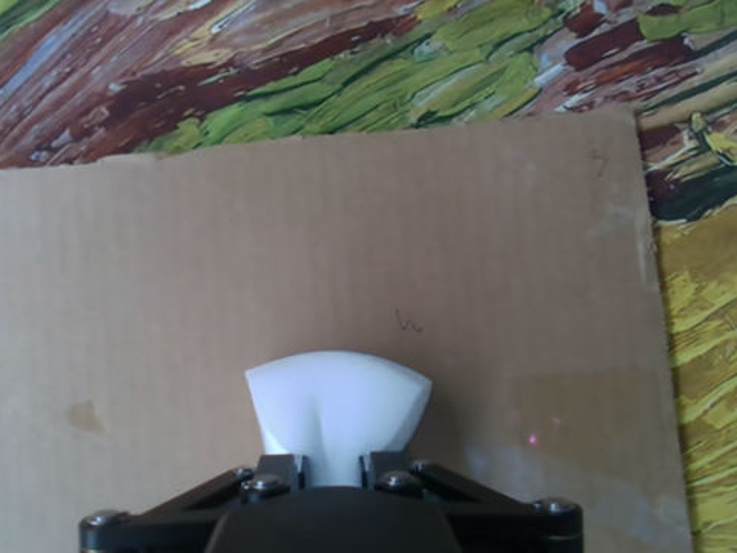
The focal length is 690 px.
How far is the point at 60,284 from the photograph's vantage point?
28.6cm

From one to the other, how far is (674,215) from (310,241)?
0.501 feet

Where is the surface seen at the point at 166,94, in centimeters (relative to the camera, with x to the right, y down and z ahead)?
(-8.7, -7.8, 29.4)

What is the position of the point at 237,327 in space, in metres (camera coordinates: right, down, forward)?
(-0.054, 0.021, 0.286)

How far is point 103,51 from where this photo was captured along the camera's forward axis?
0.968ft

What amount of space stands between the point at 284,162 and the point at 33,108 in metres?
0.112

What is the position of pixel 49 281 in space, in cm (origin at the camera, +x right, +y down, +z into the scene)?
(-13.3, 0.2, 28.6)

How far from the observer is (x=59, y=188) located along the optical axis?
0.288 meters

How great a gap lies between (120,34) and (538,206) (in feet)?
0.631

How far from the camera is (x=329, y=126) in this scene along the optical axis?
11.63 inches

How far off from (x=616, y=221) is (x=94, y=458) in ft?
0.772

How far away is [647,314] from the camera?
28.9cm

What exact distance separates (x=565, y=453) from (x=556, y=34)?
0.576 feet

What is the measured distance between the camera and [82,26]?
11.63 inches

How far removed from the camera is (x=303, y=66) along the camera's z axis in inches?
11.66

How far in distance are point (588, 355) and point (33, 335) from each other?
22.9 centimetres

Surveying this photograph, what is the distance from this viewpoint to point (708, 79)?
0.300 m

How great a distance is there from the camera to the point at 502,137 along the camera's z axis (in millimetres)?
293
